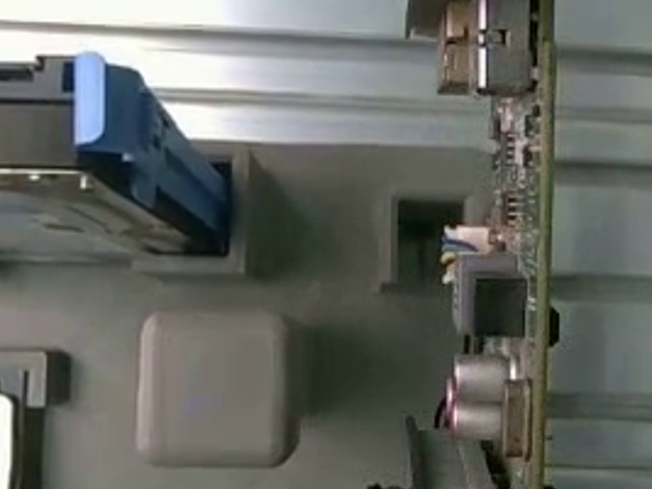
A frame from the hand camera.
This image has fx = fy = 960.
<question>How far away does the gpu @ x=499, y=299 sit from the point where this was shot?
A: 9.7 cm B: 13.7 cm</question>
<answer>B</answer>
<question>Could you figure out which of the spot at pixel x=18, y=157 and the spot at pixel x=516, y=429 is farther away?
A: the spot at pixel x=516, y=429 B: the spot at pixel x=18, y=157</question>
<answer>B</answer>
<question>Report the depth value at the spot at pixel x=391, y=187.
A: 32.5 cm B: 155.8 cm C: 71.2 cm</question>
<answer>A</answer>
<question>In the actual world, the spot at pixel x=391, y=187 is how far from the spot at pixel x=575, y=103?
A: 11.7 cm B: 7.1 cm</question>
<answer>B</answer>
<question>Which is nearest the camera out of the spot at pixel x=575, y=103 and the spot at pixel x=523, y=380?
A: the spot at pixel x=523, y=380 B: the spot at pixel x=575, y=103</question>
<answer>A</answer>
